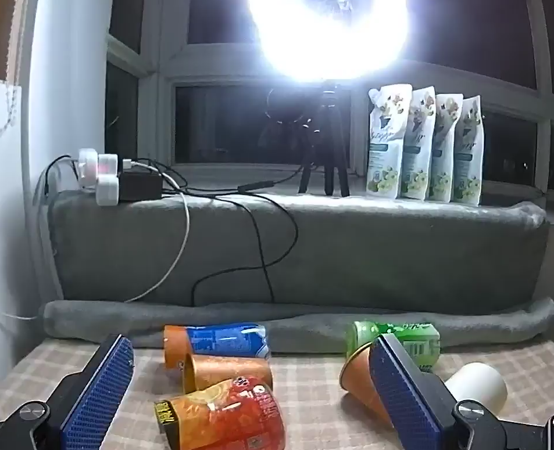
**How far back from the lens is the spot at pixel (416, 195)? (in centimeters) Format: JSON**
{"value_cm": 67.3}

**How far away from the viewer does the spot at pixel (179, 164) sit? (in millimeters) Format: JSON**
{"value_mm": 1262}

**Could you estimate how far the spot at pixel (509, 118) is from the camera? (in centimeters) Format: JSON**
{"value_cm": 125.6}

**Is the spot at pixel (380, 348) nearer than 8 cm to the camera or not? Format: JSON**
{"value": false}

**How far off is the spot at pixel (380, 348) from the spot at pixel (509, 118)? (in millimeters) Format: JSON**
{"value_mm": 1588}

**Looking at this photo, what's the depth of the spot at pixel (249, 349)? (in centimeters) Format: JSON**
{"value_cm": 39.2}

